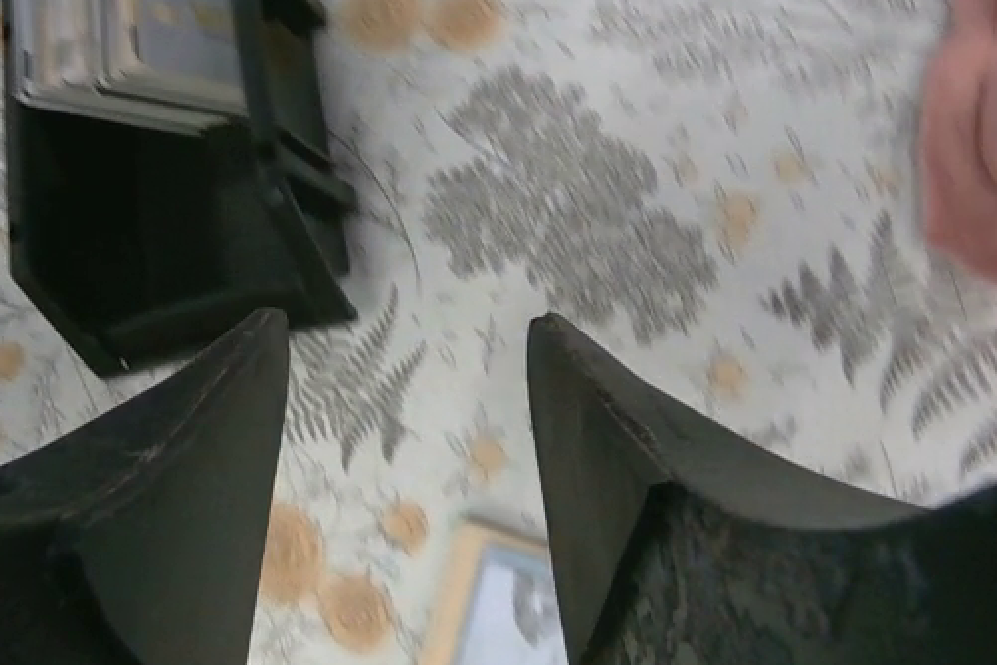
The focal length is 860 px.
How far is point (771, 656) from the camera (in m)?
0.055
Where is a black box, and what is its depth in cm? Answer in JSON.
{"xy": [176, 231], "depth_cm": 40.1}
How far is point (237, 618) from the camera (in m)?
0.110
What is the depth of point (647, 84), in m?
0.341
